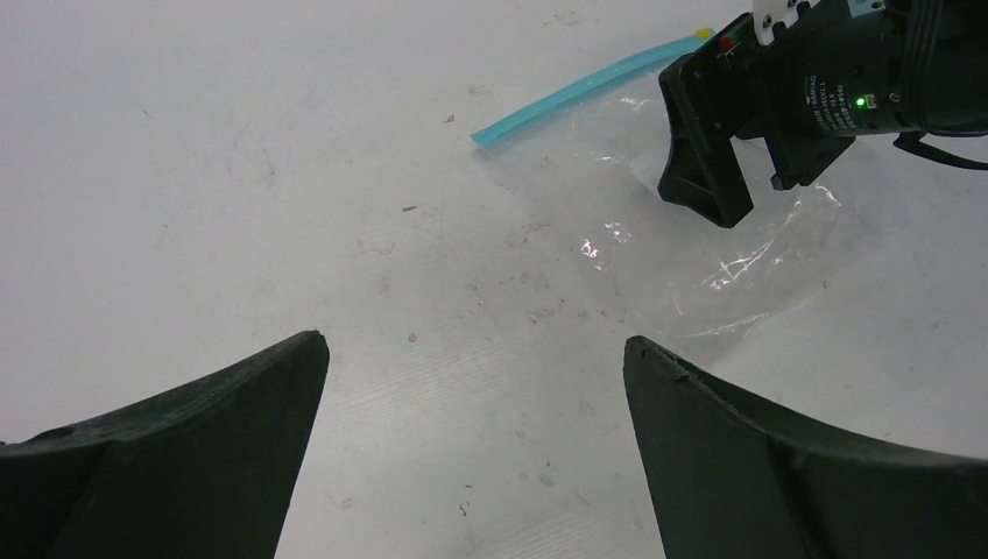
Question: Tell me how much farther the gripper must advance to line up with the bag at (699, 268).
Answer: Something like 19.2 cm.

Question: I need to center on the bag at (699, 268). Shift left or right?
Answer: Right, that's it.

